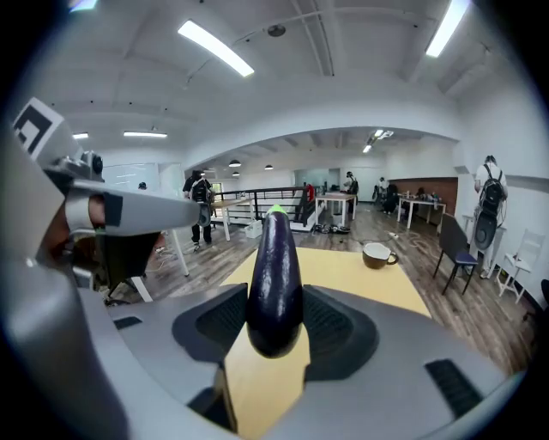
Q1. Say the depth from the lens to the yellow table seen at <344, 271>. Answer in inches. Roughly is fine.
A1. The camera is 16 inches from the yellow table seen at <344, 271>.

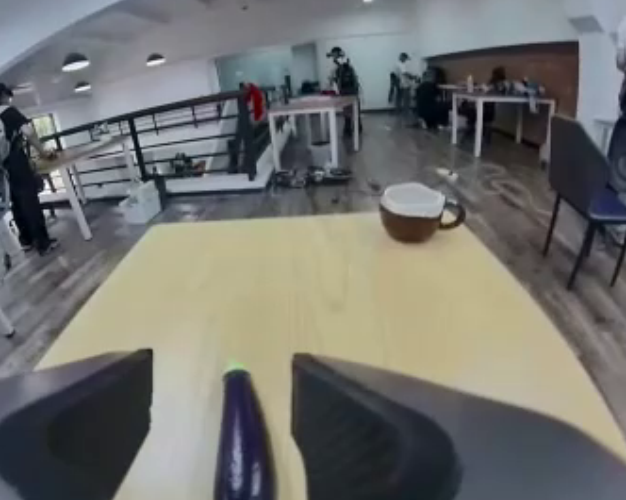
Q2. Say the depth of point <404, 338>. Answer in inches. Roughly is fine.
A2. The camera is 12 inches from point <404, 338>.

